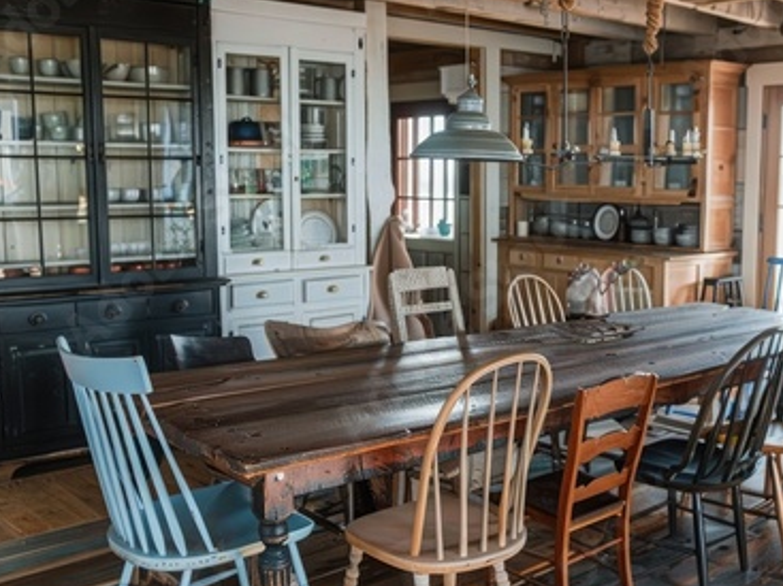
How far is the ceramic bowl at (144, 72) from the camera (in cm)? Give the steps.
Edge pixels: (129, 72), (168, 74)
Physical span ≈ 19.7 cm
Span in the image = √((168 - 129)² + (74 - 72)²) = 39 px
Focal length ≈ 990 px
Depth = focal length × physical span / span in the image = 990 × 19.7 / 39 = 500.1 cm
